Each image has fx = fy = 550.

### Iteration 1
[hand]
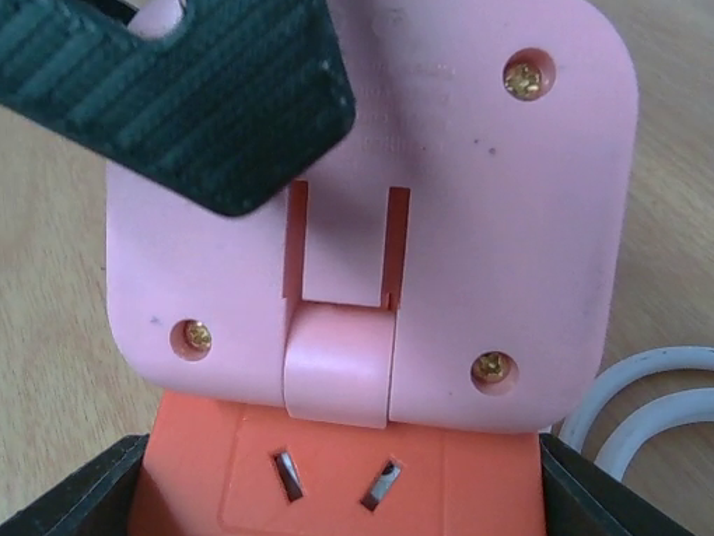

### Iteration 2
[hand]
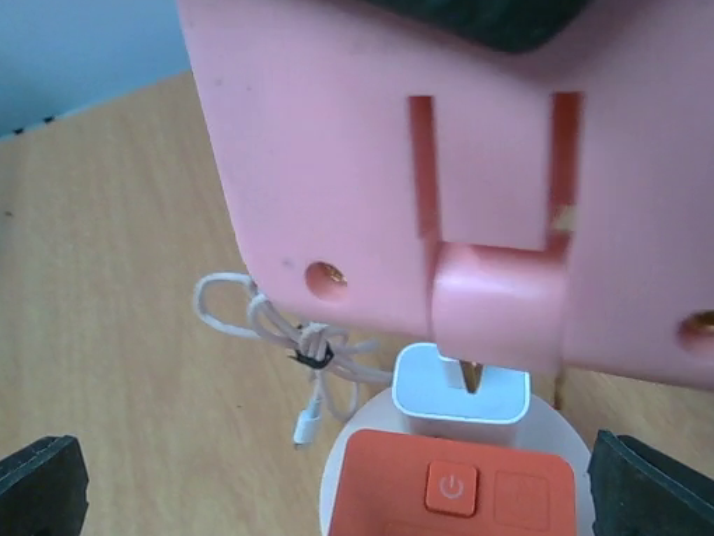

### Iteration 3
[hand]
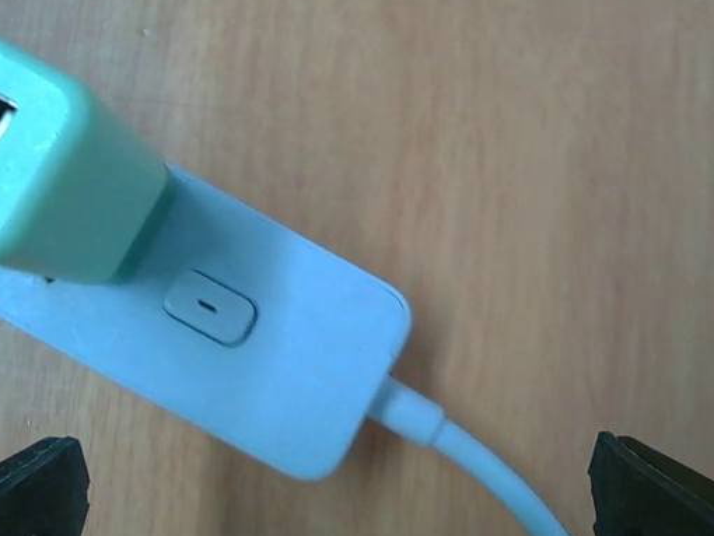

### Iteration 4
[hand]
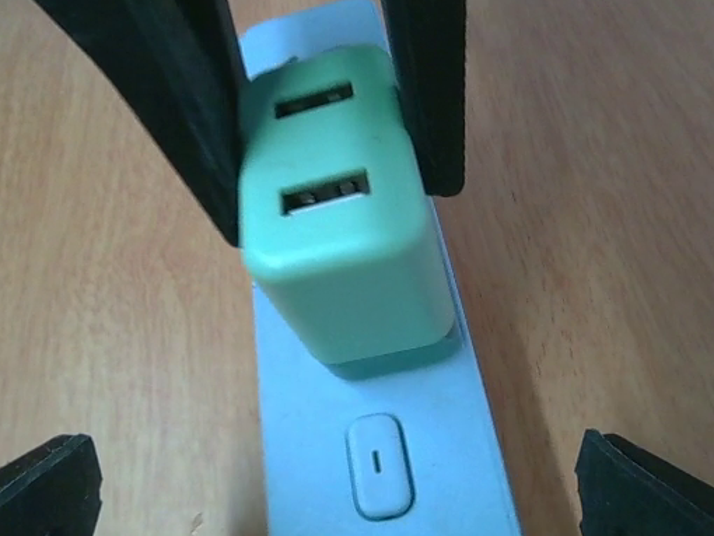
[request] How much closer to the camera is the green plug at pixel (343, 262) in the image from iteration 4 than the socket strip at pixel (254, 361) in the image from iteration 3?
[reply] 1.6 in
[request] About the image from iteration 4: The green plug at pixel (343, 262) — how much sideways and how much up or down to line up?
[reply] 0.0 in to the right and 1.7 in up
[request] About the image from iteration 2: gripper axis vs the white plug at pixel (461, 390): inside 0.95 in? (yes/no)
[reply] No
